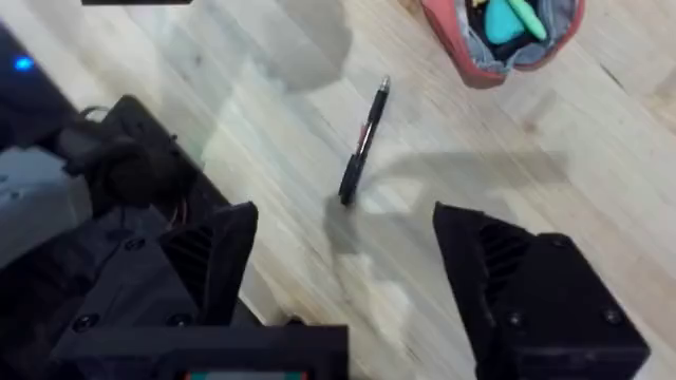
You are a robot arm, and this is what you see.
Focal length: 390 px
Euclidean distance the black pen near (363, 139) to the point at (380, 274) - 150 millimeters
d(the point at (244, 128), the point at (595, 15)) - 373 millimeters
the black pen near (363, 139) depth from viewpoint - 412 millimeters
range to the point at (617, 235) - 377 millimeters
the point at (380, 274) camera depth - 428 millimeters
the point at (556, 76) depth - 375 millimeters
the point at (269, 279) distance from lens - 456 millimeters
